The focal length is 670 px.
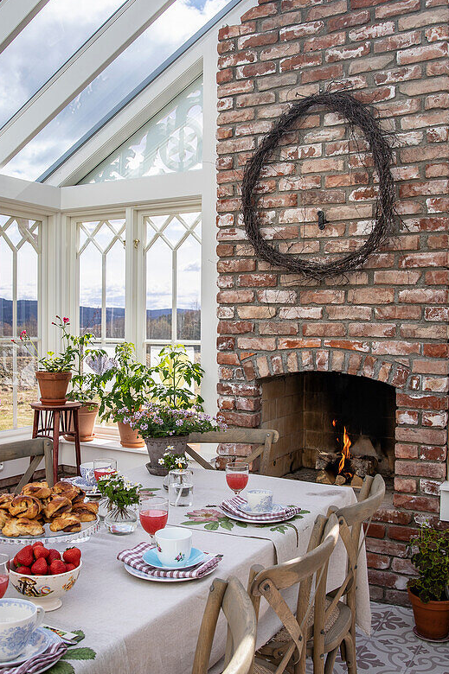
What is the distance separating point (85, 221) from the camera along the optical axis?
4703mm

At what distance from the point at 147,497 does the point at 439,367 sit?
1638mm

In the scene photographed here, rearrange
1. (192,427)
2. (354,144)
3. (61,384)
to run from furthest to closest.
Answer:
(61,384)
(354,144)
(192,427)

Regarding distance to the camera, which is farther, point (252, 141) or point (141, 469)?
point (252, 141)

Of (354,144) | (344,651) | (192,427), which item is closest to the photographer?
(344,651)

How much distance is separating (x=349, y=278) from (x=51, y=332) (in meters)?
2.30

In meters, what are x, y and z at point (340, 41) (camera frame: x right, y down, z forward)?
(0.59, -1.51, 3.44)

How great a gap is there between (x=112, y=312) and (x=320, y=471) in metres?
1.77

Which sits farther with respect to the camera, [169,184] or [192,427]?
[169,184]

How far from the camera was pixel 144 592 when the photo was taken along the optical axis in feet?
4.94

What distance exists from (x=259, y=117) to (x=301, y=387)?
1.69 metres

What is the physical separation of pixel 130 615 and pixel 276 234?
255 centimetres

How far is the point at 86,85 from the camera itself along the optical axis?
395 cm

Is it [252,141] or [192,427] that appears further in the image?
[252,141]

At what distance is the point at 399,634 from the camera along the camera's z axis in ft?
10.0

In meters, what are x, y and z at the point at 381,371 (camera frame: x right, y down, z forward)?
(0.78, 0.17, 3.33)

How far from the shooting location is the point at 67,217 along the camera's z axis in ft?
15.5

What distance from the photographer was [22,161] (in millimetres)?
4295

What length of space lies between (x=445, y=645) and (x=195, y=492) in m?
1.40

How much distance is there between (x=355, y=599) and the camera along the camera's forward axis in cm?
244

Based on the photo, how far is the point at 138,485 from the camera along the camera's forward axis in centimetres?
202

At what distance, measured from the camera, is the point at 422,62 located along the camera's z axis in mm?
3235

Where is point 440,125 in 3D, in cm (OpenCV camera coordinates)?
(102, -100, 320)
